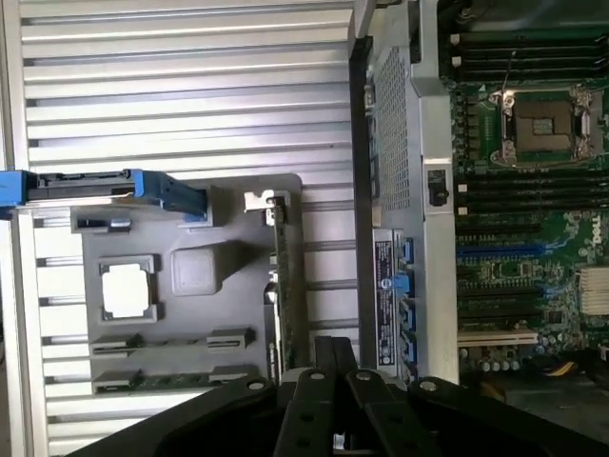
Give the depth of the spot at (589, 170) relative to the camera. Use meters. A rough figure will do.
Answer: 0.35
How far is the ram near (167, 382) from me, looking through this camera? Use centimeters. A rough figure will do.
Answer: 36
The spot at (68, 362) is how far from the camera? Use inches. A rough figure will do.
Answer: 15
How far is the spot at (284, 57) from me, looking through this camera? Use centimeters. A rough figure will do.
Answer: 37
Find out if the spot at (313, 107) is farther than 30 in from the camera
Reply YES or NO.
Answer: NO
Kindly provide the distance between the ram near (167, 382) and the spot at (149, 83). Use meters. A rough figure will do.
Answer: 0.30
